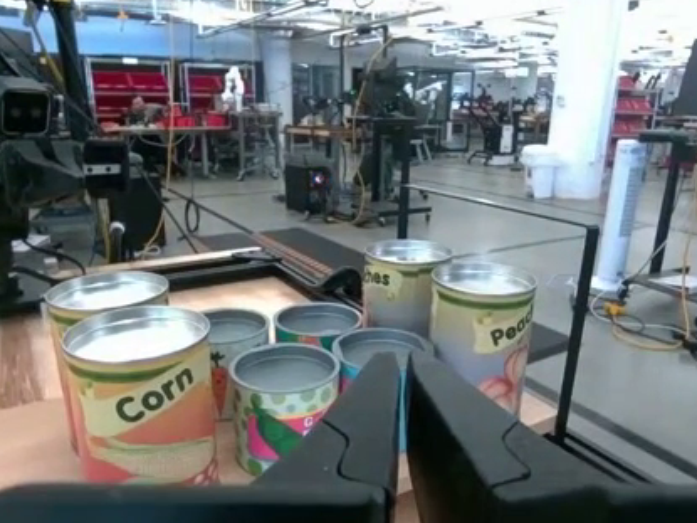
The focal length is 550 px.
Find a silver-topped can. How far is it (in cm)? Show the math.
Position in the image: (482, 291)
Endpoints: (432, 329), (528, 341)
Apparent size = √((528 - 432)² + (341 - 329)²) = 97 px
Physical size ≈ 6.5 cm
Depth = focal length × physical size / apparent size = 550 × 6.5 / 97 = 36.9 cm
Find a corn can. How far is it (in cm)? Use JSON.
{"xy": [91, 295], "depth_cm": 31.9}
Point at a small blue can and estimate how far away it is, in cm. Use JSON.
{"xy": [351, 348], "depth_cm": 36.0}
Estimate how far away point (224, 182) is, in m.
4.951
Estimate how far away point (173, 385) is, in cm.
24.9
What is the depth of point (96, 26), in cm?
443.3
